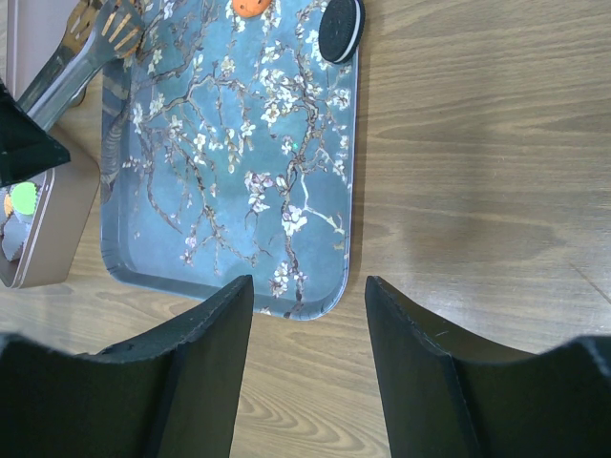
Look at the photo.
Please report how much more distance separates the camera from the surface at [270, 151] than from the surface at [400, 44].
A) 0.155 m
B) 0.050 m
C) 0.088 m
Answer:
B) 0.050 m
Is the surface at [276, 295] less than 0.2 m away from where the picture was taken?
A) Yes
B) No
Answer:
B) No
Give the depth of the surface at [43, 175] relative to the camera.
A) 0.244 m
B) 0.466 m
Answer:
B) 0.466 m
What's nearer the camera in this picture, the surface at [99, 153] or the surface at [510, 296]?
A) the surface at [99, 153]
B) the surface at [510, 296]
Answer:
B) the surface at [510, 296]
Estimate depth: the surface at [505, 305].
A) 0.242 m
B) 0.762 m
C) 0.429 m
Answer:
A) 0.242 m
